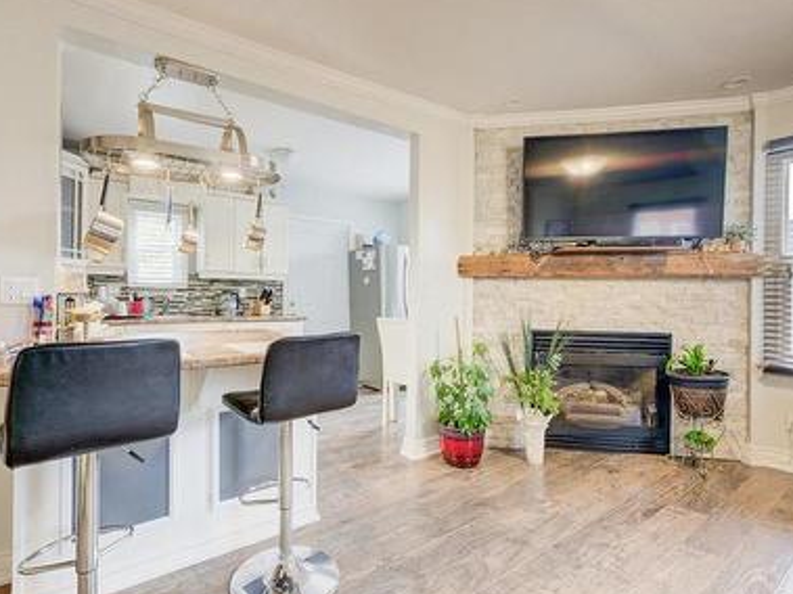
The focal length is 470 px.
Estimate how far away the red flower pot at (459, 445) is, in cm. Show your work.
Endpoints: (440, 448), (484, 448)
True size ≈ 28.8 cm
Apparent size = 484 - 440 = 44 px
Depth = focal length · true size / apparent size = 470 · 28.8 / 44 = 307.6 cm
